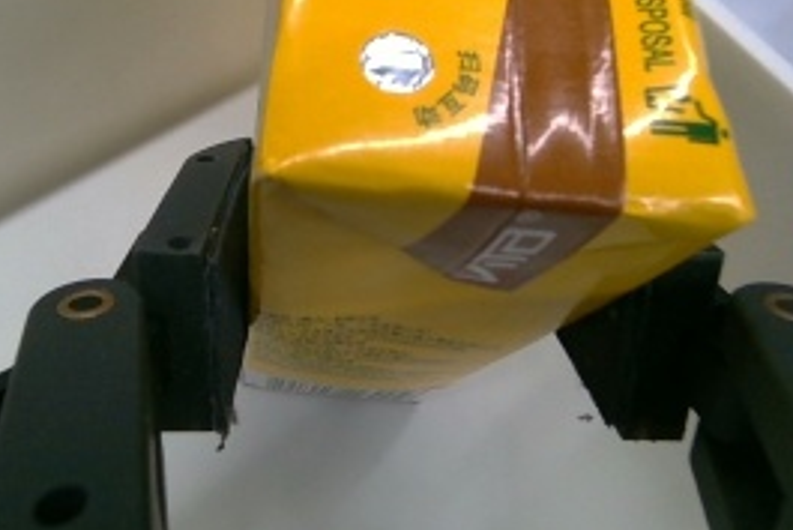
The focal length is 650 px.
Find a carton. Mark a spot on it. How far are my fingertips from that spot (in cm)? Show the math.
Where the fingertips would meet: pixel (387, 197), depth ≈ 11.2 cm
Carton: pixel (471, 109), depth ≈ 5.9 cm
Forward = object depth - fingertip depth = 5.9 - 11.2 = -5.3 cm
Right of the fingertips ≈ 0.3 cm
Down from the fingertips ≈ -0.9 cm
Distance = √(forward² + right² + down²) = √((-5.3)² + 0.3² + (-0.9)²) = 5.4 cm
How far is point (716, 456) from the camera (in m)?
0.07
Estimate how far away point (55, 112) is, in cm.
14.3
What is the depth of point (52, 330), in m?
0.07
